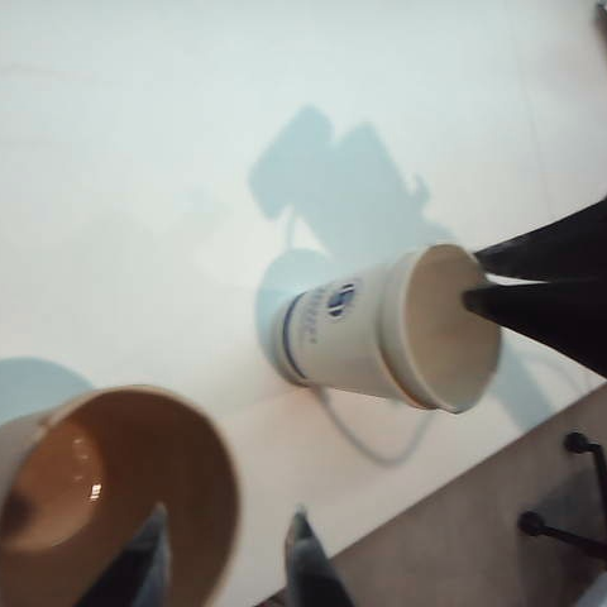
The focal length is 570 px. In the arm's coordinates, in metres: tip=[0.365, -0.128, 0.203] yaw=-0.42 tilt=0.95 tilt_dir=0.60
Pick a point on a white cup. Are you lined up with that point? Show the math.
White cup: at (388, 331)
Going straight down, the gripper lands at: (6, 485)
Gap right in the picture ≈ 0.121 m
Gap up in the picture ≈ 0.065 m
Picture right, in the arm's axes = (cos(yaw), sin(yaw)) = (cos(-0.42), sin(-0.42)) = (0.913, -0.408)
Picture up, in the arm's axes = (-sin(yaw), cos(yaw)) = (0.408, 0.913)
Move = gap right * picture right + gap up * picture up = 0.121 * (0.913, -0.408) + 0.065 * (0.408, 0.913) = (0.137, 0.010) m
Goal = tip + move = (0.365, -0.128) + (0.137, 0.010) = (0.502, -0.118) m
Length of the move = sqrt(0.137^2 + 0.010^2) = 0.137 m
Lined up (within 0.02 m)? 0.137 >= 0.02, so no
